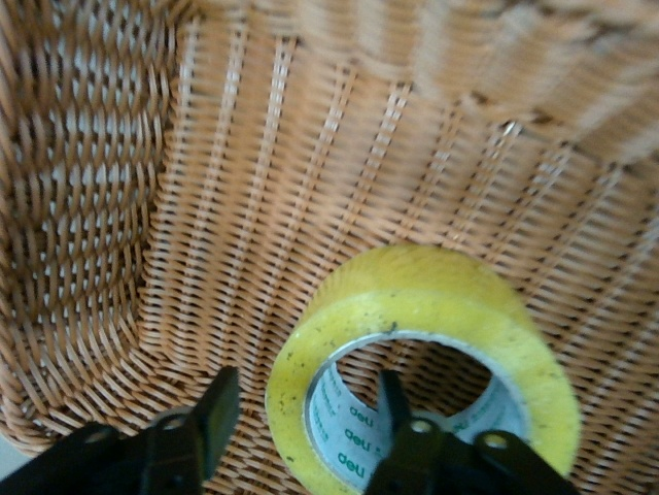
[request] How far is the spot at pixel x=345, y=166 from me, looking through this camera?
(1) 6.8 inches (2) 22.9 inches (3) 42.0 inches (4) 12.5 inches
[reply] 1
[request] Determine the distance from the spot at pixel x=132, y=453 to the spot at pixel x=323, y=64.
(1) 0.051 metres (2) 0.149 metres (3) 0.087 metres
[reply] 2
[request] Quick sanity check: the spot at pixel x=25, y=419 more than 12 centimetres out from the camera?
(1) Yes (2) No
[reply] 1
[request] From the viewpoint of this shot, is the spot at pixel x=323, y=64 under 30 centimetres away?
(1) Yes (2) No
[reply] 1
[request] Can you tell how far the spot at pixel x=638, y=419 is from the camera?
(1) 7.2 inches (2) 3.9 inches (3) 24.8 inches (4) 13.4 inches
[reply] 1
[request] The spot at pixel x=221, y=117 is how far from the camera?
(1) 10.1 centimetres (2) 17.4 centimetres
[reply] 2
